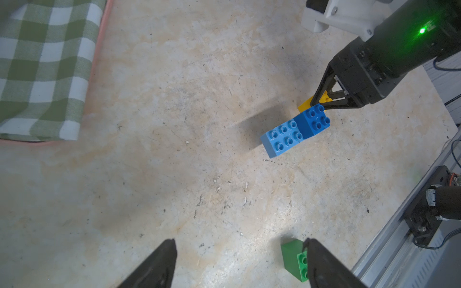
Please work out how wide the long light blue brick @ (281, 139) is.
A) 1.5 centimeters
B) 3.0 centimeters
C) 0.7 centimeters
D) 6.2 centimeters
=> B)
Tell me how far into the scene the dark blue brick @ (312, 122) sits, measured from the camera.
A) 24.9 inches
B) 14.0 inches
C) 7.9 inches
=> C)
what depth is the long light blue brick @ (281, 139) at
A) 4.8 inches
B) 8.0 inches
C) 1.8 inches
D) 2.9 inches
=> B)
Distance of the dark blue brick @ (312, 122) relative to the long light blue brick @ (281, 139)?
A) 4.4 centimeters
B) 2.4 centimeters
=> A)
